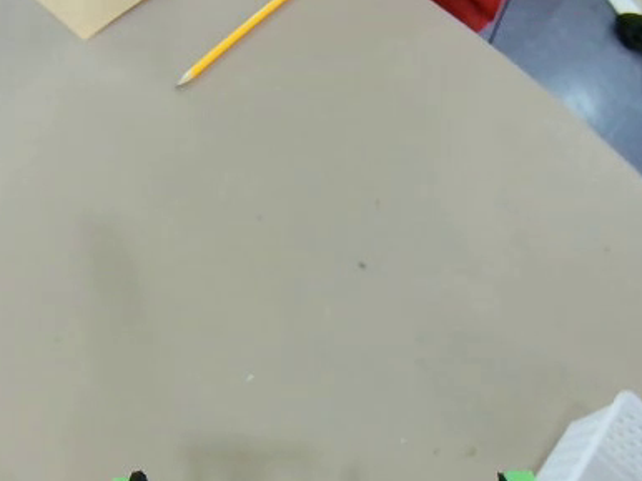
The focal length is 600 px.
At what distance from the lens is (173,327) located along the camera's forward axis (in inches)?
15.67

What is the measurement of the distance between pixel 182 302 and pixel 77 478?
5.47 inches

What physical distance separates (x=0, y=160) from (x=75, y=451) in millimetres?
232

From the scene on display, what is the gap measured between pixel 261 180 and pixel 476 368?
0.681 ft

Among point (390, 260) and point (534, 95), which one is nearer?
point (390, 260)

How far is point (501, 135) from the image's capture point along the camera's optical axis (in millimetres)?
495

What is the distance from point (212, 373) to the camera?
39.0 cm

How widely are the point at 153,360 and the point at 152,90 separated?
217mm

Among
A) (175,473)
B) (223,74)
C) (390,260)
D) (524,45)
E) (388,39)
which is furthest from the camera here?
(524,45)

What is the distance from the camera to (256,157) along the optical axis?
45.4 cm

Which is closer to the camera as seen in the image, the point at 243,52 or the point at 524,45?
the point at 243,52

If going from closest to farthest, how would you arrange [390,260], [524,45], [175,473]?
[175,473] < [390,260] < [524,45]

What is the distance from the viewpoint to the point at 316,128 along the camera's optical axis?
47.1 cm

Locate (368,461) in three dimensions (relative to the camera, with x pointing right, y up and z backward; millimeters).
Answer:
(31, -145, -380)

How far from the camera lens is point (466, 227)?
456mm

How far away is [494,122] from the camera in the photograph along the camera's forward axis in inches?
19.66

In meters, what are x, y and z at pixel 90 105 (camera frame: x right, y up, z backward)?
(-0.183, 0.111, -0.455)

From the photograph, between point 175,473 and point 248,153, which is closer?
point 175,473

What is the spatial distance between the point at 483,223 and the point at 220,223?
0.200 m

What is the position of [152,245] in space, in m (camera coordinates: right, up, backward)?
(-0.119, -0.002, -0.418)

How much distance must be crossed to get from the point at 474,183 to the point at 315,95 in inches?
5.74

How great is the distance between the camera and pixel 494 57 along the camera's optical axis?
0.530 meters

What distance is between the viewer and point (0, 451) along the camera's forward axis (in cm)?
34.9
